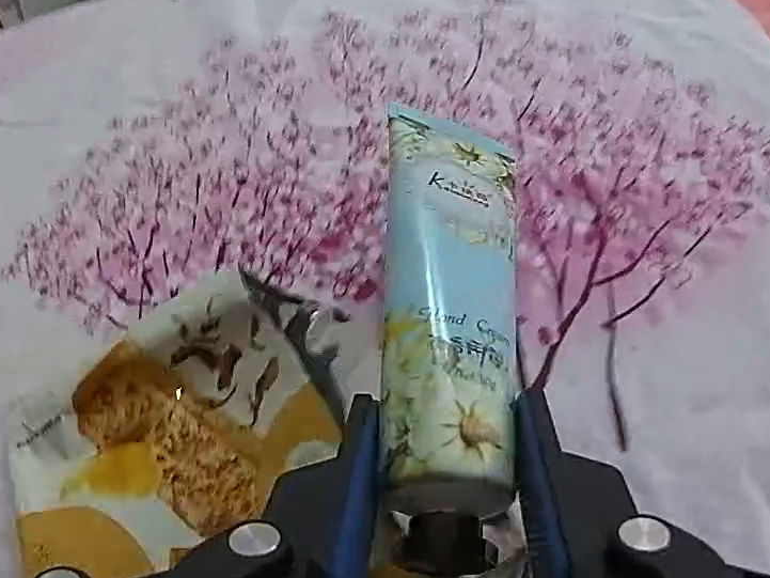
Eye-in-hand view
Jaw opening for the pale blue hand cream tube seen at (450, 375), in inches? Approx. 1.0 inches.
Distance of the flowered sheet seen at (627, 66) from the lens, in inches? Approx. 9.4 inches.
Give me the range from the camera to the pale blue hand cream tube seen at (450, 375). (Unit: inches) Approx. 4.3 inches.
